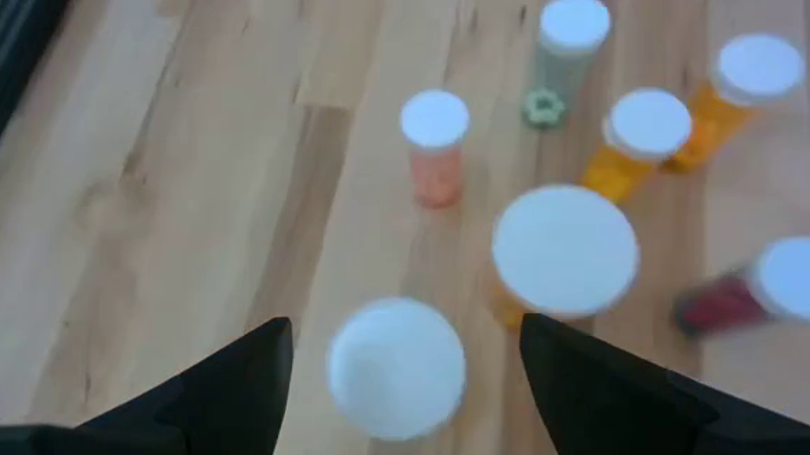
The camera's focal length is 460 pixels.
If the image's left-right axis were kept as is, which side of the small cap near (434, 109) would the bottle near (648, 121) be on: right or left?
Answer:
right
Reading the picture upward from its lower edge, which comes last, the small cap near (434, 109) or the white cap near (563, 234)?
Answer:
the small cap
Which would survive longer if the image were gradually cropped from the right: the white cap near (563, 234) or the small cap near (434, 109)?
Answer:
the small cap
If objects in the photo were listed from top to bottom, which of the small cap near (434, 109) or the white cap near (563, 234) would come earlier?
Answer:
the small cap
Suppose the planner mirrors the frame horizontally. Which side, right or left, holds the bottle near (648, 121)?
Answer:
left
